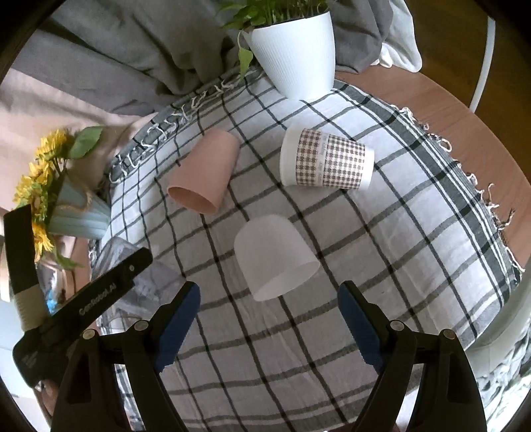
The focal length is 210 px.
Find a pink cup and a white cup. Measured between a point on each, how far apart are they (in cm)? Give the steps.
Pink cup: pixel (198, 183), depth ≈ 22.1 cm
White cup: pixel (275, 258), depth ≈ 16.3 cm
Gap in the image plane ≈ 11.4 cm
Depth gap = 22.1 - 16.3 = 5.8 cm
Straight-line distance = √(gap in the image plane² + depth gap²) = √(11.4² + 5.8²) = 12.8 cm
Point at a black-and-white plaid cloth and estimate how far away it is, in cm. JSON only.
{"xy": [419, 243], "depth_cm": 17.7}
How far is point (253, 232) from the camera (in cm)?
18.2
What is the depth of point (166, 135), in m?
0.388
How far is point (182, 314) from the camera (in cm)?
8.8
